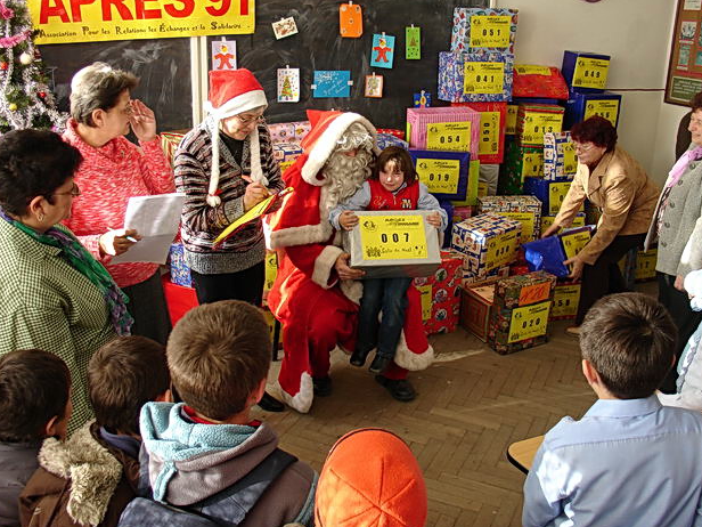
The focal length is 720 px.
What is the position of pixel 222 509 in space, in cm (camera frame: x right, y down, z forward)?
(-26, 50, 147)

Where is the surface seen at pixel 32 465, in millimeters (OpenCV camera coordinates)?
(-772, 490, 1742)

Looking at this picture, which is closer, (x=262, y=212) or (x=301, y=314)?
(x=262, y=212)

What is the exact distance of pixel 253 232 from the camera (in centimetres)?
337

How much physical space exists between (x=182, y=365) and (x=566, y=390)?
3.07m

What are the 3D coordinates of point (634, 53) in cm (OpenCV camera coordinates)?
(249, -185, 628)

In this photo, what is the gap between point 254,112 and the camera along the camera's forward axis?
3.23m

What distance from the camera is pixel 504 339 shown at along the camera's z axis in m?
4.53

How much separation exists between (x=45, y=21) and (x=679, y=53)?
16.8 ft

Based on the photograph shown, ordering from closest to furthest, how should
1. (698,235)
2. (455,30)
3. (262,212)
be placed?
1. (262,212)
2. (698,235)
3. (455,30)

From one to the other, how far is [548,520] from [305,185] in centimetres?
225

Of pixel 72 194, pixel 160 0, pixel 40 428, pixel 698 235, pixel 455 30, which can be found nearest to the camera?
pixel 40 428

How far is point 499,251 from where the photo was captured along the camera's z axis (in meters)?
5.01

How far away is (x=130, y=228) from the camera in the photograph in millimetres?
2591

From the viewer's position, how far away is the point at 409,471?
4.33 ft

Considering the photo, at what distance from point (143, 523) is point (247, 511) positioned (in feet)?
0.69

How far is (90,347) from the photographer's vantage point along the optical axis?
227 centimetres

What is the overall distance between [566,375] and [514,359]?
13.5 inches

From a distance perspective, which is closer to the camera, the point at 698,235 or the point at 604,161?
the point at 698,235

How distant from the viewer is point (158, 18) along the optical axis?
4.60m

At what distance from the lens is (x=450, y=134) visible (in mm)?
5176

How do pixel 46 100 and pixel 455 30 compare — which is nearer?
pixel 46 100

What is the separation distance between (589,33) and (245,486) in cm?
564
